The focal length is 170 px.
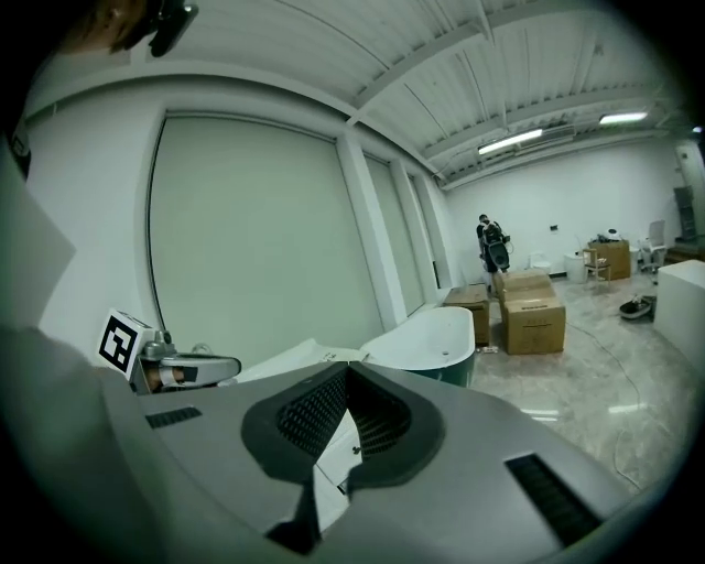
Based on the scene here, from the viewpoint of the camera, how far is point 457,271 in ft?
10.298

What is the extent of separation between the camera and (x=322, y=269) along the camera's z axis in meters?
1.233

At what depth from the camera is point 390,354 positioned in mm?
1276

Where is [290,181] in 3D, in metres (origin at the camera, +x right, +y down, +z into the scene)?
(-0.484, -0.771, 1.139)

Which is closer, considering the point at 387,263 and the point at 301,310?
the point at 301,310

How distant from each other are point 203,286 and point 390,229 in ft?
6.126

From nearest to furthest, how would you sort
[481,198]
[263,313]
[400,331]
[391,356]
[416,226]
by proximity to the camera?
1. [263,313]
2. [391,356]
3. [400,331]
4. [416,226]
5. [481,198]

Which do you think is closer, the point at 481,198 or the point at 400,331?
the point at 400,331

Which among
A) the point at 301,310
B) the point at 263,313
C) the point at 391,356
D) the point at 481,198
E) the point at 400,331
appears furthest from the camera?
the point at 481,198

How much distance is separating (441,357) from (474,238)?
10.678ft

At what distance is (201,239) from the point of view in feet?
2.321

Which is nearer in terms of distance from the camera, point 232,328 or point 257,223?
point 232,328

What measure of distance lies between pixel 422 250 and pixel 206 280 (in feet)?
7.555

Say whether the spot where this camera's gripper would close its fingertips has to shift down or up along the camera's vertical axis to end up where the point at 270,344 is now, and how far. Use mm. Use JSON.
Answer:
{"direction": "down", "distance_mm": 328}

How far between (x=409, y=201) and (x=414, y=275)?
3.494ft

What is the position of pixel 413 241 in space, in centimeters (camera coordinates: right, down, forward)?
(86.2, -54.1, 223.2)

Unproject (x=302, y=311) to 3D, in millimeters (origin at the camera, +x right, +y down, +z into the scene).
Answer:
(-334, 208, 1071)

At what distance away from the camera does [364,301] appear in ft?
4.879

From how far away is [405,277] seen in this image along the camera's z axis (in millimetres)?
2015

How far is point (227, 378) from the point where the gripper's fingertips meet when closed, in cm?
18.6

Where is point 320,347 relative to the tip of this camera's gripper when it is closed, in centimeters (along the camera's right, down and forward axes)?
(-17.6, 32.8, 78.4)

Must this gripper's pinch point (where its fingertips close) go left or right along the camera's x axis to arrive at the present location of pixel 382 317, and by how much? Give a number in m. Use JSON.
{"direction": "right", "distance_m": 0.305}

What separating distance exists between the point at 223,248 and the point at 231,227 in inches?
5.47

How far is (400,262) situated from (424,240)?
21.17 inches

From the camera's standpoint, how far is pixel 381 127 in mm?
1555

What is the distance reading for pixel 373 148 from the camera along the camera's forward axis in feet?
6.003

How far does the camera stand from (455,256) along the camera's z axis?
3.216 m
